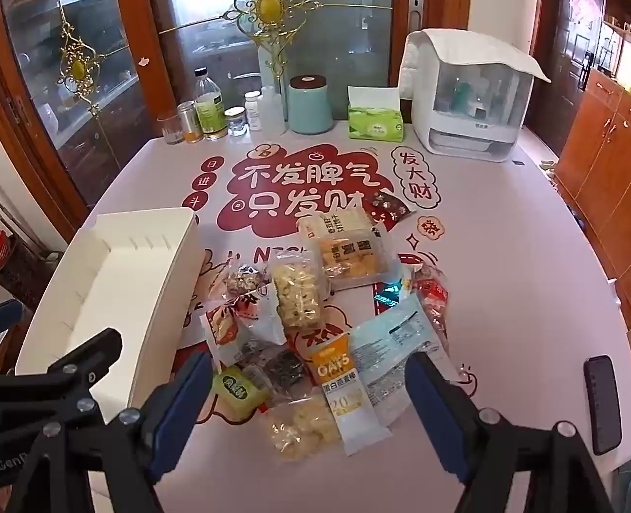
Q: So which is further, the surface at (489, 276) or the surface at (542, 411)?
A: The surface at (489, 276)
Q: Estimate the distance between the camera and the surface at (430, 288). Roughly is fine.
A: 366 millimeters
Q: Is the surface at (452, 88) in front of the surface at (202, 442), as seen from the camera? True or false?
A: False
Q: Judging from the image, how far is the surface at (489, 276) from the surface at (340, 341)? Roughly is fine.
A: 273 millimeters
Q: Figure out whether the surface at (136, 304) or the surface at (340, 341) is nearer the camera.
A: The surface at (340, 341)
